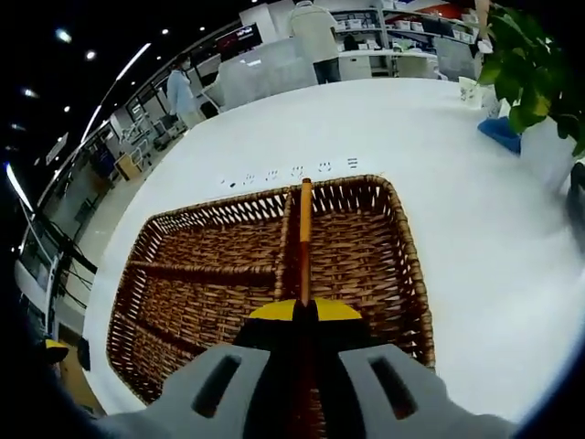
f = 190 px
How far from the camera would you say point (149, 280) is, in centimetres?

That's 22 centimetres.

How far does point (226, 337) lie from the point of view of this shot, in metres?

Point (226, 337) sits about 0.15 metres away.

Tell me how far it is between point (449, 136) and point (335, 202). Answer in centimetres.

About 28 centimetres apart.

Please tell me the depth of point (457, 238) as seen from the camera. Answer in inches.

Looks like 6 inches.

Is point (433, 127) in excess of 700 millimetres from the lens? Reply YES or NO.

NO

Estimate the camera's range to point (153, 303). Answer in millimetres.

Estimated at 188 millimetres.

